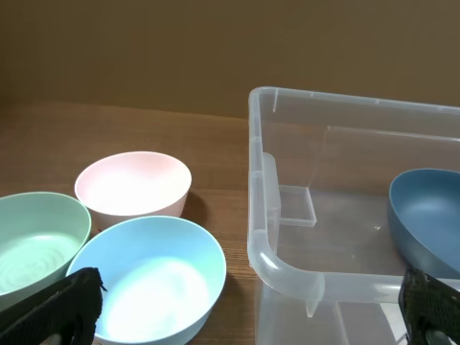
Is the pixel column number of the light blue bowl at column 157, row 255 lower than that of the image's centre column? -> Yes.
Would it be wrong to say the part of the green bowl at column 16, row 239 is in the right half of the picture? -> Yes.
